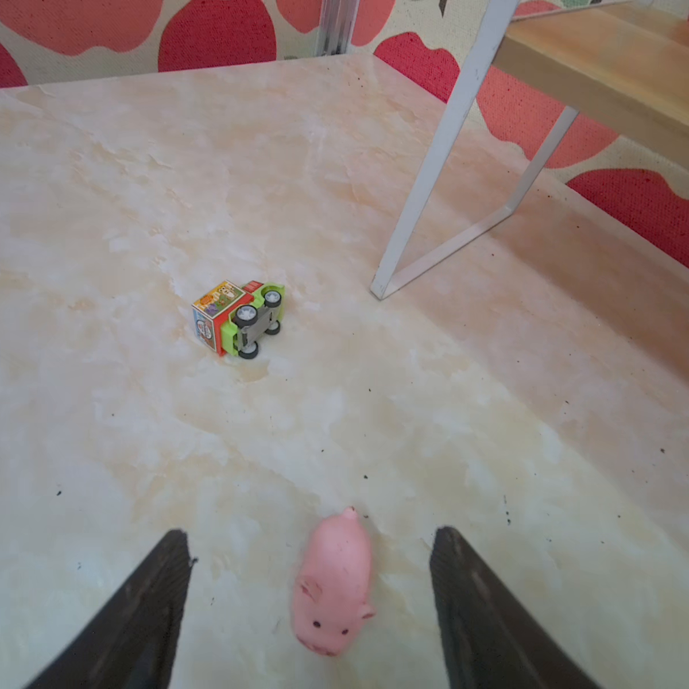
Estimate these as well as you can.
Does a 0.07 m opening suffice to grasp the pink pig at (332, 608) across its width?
yes
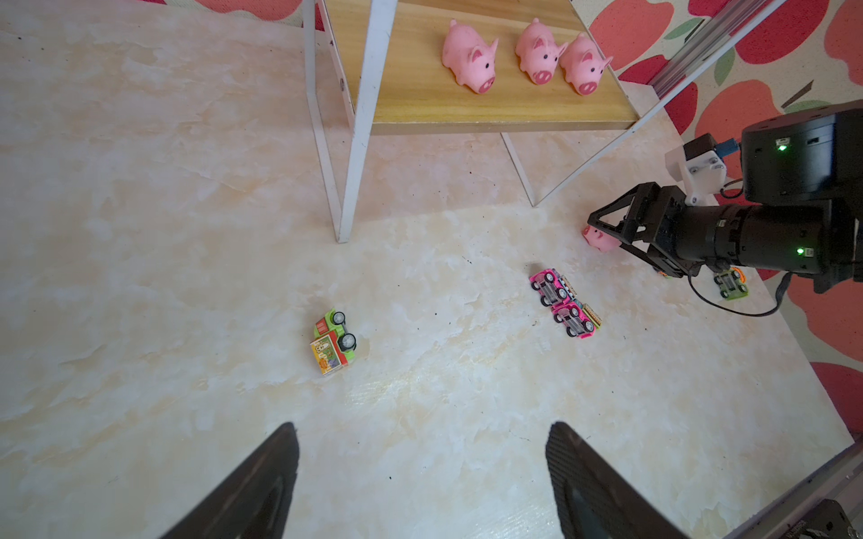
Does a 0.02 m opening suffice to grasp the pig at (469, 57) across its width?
no
